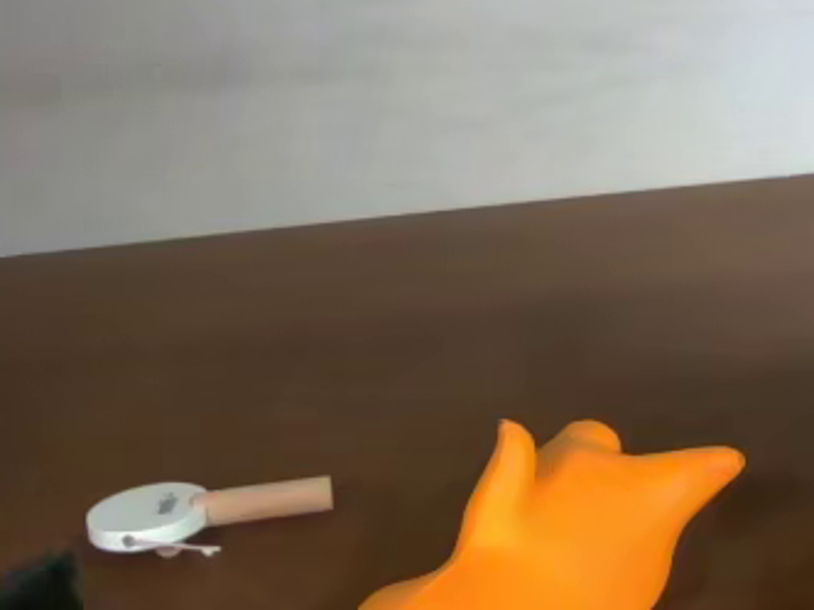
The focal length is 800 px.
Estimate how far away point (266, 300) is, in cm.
52.5
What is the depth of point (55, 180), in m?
0.596
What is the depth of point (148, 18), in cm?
54.4
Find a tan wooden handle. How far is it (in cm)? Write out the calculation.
Position in the image: (292, 498)
Edge pixels: (205, 509), (331, 493)
Apparent span = √((331 - 205)² + (509 - 493)²) = 127 px
Real span ≈ 5.3 cm
Distance from the camera = focal length · real span / apparent span = 800 · 5.3 / 127 = 33.4 cm
